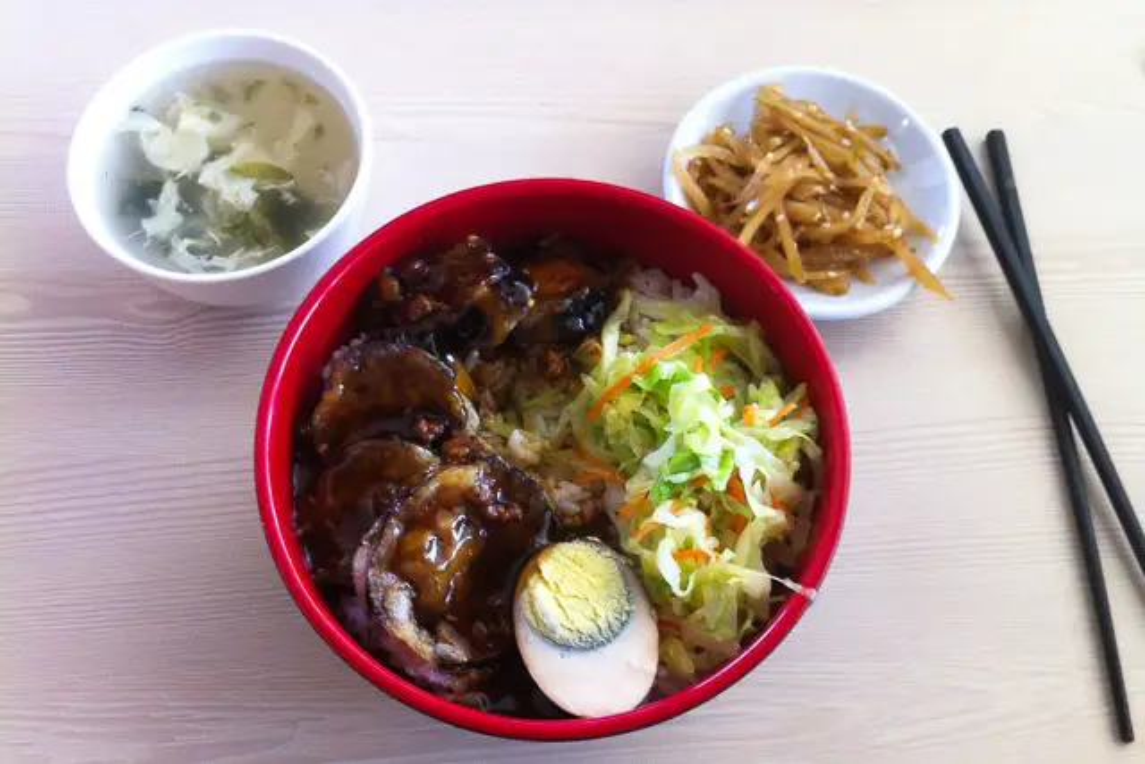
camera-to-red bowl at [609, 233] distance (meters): 0.506
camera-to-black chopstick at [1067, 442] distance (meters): 0.540
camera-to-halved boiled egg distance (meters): 0.453
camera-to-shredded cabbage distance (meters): 0.464
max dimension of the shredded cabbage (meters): 0.112
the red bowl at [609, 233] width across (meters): 0.177
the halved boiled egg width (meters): 0.040
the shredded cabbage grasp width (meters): 0.071
